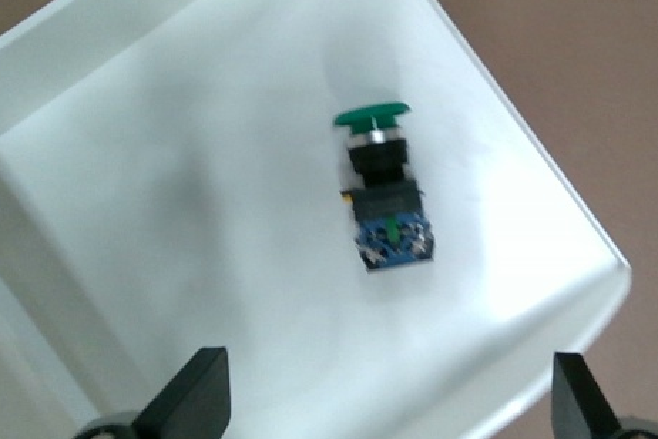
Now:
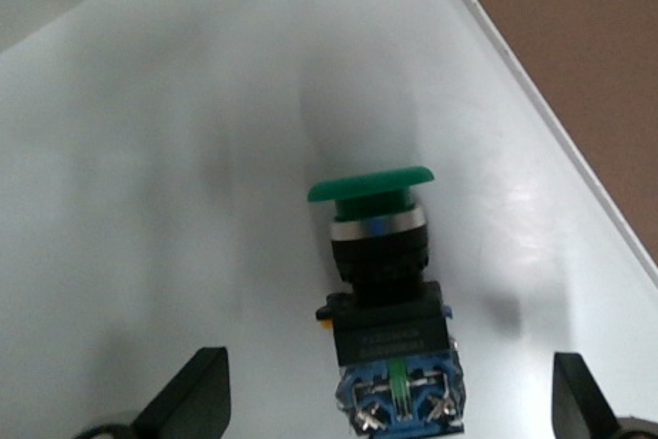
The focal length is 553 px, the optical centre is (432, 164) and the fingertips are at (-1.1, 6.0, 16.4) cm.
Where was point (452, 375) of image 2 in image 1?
[425, 226]
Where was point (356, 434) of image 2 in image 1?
[367, 265]
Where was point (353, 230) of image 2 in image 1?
[360, 141]
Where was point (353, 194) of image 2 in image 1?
[359, 119]
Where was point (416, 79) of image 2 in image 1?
[398, 50]
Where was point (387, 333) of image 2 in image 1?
[385, 201]
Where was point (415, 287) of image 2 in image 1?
[400, 174]
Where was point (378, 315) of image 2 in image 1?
[378, 191]
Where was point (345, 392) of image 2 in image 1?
[360, 238]
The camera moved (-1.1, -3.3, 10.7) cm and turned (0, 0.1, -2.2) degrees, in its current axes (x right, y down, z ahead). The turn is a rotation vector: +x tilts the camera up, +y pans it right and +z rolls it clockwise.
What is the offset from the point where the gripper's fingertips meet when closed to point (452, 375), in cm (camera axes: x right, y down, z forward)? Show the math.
Match in image 1: (425, 226)
Lens distortion: small
Corrected for the turn = (425, 226) rotated by (0, -0.1, 2.2) degrees = (422, 226)
Disparity in y = 226 - 375 = -149 px
Pixels from centre = 226 - 164 = 62 px
Depth = (focal length * move down - pixels from centre * move ahead) / disparity = (553 * (-3.3) - 62 * 10.7) / (-149) = (-1824.9 - 663.4) / (-149) = -2488.3 / (-149) = 16.7 cm
Right of the camera = (x - centre x) * depth / focal length = (452 - 432) * 16.7 / 553 = 0.6 cm
Down from the camera = (y - centre y) * depth / focal length = (375 - 164) * 16.7 / 553 = 6.4 cm
From the fingertips = (right, down, depth) - fingertips = (0.6, 6.4, 16.7) - (-1.1, 6.0, 16.4) = (1.7, 0.4, 0.3) cm
Is that point where the fingertips would close? yes
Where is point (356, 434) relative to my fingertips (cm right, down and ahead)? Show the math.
Match in image 1: (367, 265)
Lens distortion: small
Corrected for the turn = (367, 265) rotated by (0, -0.1, 2.2) degrees = (362, 262)
Disparity in y = 262 - 434 = -172 px
Pixels from centre = 262 - 164 = 98 px
Depth = (focal length * move down - pixels from centre * move ahead) / disparity = (553 * (-3.3) - 98 * 10.7) / (-172) = (-1824.9 - 1048.6) / (-172) = -2873.5 / (-172) = 16.7 cm
Right of the camera = (x - centre x) * depth / focal length = (356 - 432) * 16.7 / 553 = -2.3 cm
Down from the camera = (y - centre y) * depth / focal length = (434 - 164) * 16.7 / 553 = 8.2 cm
From the fingertips = (right, down, depth) - fingertips = (-2.3, 8.2, 16.7) - (-1.1, 6.0, 16.4) = (-1.2, 2.2, 0.3) cm
Is that point where the fingertips would close? no
